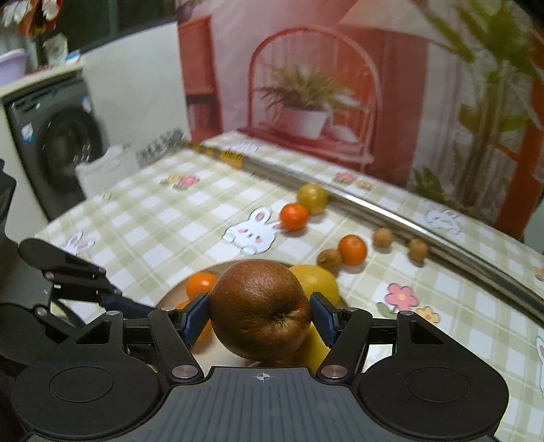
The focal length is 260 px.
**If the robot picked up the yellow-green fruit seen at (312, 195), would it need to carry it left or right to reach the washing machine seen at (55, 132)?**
left

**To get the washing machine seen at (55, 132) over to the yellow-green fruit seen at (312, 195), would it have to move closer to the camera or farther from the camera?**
closer

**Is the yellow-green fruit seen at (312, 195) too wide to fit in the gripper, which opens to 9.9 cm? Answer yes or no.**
no

